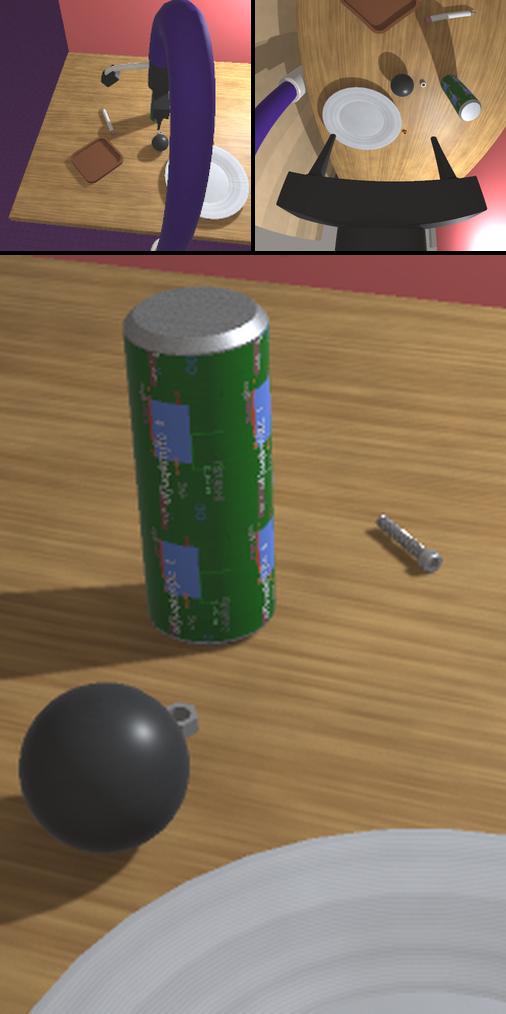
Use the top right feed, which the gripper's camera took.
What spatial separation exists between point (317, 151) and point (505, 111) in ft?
3.697

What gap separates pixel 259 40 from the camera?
0.289 meters

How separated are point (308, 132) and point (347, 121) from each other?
1.666ft

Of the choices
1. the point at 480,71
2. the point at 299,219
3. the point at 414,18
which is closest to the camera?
the point at 414,18

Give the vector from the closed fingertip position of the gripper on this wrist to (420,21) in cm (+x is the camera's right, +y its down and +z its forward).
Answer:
(8.3, -24.2, 8.0)

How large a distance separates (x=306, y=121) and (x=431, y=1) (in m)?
0.831

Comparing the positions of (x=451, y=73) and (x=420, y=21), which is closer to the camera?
(x=420, y=21)

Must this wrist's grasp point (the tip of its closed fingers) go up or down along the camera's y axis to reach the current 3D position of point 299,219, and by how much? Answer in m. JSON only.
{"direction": "down", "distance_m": 0.559}

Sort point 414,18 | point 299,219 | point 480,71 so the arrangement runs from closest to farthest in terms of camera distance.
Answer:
point 414,18
point 480,71
point 299,219

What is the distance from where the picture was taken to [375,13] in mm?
226

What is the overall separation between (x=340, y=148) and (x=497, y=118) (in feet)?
2.068

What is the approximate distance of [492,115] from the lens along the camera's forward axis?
0.376 metres

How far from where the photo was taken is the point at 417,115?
0.405 m

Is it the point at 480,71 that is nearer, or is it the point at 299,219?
the point at 480,71

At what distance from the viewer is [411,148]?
20.13 inches

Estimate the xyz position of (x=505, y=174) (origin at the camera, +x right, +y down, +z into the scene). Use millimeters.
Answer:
(541, 214, 391)

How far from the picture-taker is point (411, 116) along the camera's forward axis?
1.348ft

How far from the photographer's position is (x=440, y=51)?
0.274 meters

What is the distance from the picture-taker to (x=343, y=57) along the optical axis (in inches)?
11.91

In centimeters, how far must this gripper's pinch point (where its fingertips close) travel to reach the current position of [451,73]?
28.0

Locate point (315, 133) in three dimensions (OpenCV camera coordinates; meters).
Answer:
(-0.460, 0.057, 0.903)

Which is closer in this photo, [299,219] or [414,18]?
[414,18]

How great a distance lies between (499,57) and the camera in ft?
0.802

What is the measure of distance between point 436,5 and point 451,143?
460mm

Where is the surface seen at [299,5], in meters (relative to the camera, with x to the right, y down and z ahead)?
(-0.203, -0.292, 0.201)

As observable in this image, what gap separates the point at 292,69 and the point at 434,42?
0.637 m
